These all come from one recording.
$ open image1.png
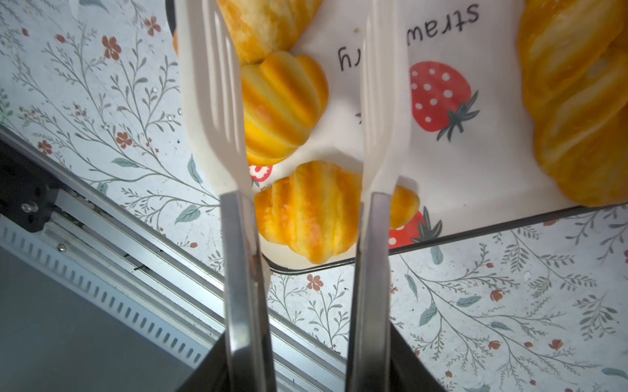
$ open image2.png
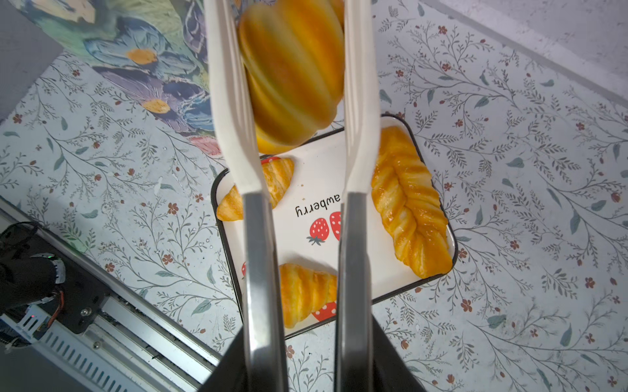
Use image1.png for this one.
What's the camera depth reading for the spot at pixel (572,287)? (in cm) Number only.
20.7
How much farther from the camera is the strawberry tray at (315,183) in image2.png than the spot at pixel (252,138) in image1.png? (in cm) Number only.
21.5
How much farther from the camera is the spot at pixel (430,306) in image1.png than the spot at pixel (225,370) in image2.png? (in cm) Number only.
17.2
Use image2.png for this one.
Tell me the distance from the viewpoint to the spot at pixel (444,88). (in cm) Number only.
41.0
